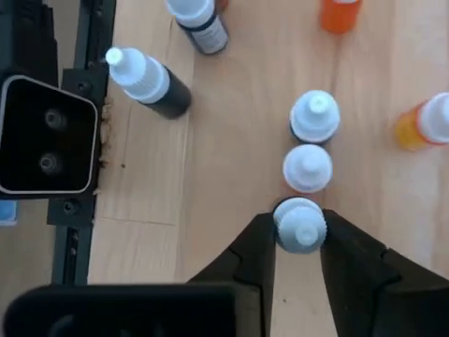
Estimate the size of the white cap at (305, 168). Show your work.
Real size ≈ 1.6 cm
Edges: (282, 168), (331, 168)
Size in the image = 331 - 282 = 49 px
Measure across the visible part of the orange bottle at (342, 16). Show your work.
Real size ≈ 1.6 cm
Edges: (320, 16), (356, 16)
Size in the image = 356 - 320 = 36 px
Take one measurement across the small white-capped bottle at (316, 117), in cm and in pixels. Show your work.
Real size ≈ 1.6 cm
Edges: (290, 117), (339, 117)
Size in the image = 339 - 290 = 49 px
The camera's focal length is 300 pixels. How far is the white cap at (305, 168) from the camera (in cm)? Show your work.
Distance from the camera = focal length × real size / size in the image = 300 × 1.6 / 49 = 9.8 cm
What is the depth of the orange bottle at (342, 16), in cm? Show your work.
Distance from the camera = focal length × real size / size in the image = 300 × 1.6 / 36 = 13.3 cm
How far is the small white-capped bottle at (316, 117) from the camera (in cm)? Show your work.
Distance from the camera = focal length × real size / size in the image = 300 × 1.6 / 49 = 9.8 cm
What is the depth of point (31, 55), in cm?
11.9
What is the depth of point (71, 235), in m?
0.151
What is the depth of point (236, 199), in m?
0.143
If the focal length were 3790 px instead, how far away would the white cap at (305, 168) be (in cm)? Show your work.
Distance from the camera = focal length × real size / size in the image = 3790 × 1.6 / 49 = 123.8 cm
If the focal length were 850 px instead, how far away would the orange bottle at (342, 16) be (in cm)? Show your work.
Distance from the camera = focal length × real size / size in the image = 850 × 1.6 / 36 = 37.8 cm
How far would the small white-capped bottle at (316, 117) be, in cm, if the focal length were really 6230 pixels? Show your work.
Distance from the camera = focal length × real size / size in the image = 6230 × 1.6 / 49 = 203.4 cm
